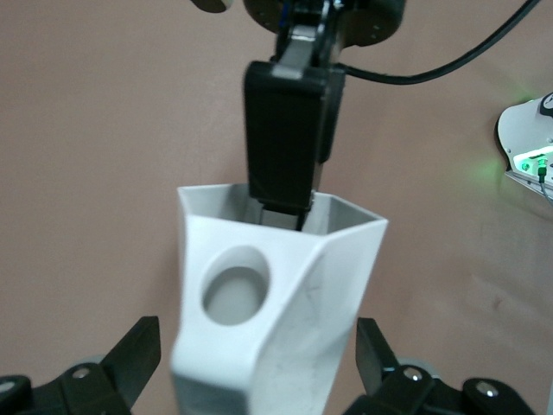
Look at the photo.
The camera is separated from the spot at (421,239) by 0.634 m.
Between the spot at (261,175) and the spot at (20,114), the one that lies farther from the camera is the spot at (20,114).
The range from the camera to the spot at (286,118) is 0.144 m.
The spot at (326,195) has a depth from the camera of 0.210 m.
The camera is separated from the spot at (323,181) by 0.604 m.
